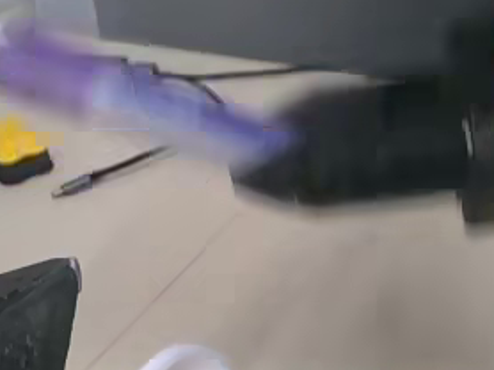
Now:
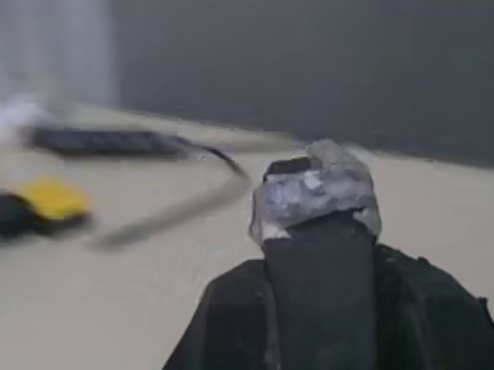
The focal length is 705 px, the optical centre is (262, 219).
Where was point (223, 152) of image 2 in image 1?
[202, 82]
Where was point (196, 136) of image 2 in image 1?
[175, 65]
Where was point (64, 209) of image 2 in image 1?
[22, 152]
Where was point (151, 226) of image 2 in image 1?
[119, 169]
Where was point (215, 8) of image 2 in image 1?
out of view
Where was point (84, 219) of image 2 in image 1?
[45, 163]
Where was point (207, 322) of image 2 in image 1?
on the gripper
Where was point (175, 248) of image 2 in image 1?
[142, 193]
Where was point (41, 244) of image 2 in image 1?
out of view
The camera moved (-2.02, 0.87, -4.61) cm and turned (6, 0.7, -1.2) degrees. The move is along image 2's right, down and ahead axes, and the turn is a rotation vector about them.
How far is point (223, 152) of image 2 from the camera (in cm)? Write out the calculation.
Match in image 1: (202, 82)
Lens distortion: small
Corrected for the turn = (202, 82) rotated by (-6, -0.7, 1.2) degrees = (196, 156)
Parallax in x = 196 - 223 = -27 px
Pixels from centre = 196 - 262 = -66 px
Depth = (focal length * move right - pixels from centre * move ahead) / parallax = (705 * (-2.02) - (-66) * (-4.61)) / (-27) = (-1424.1 - 304.26) / (-27) = -1728.36 / (-27) = 64.0 cm
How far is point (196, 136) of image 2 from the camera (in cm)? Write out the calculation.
Match in image 1: (175, 65)
Lens distortion: small
Corrected for the turn = (175, 65) rotated by (-6, -0.7, 1.2) degrees = (170, 139)
Parallax in x = 170 - 196 = -26 px
Pixels from centre = 170 - 262 = -92 px
Depth = (focal length * move right - pixels from centre * move ahead) / parallax = (705 * (-2.02) - (-92) * (-4.61)) / (-26) = (-1424.1 - 424.12) / (-26) = -1848.22 / (-26) = 71.1 cm
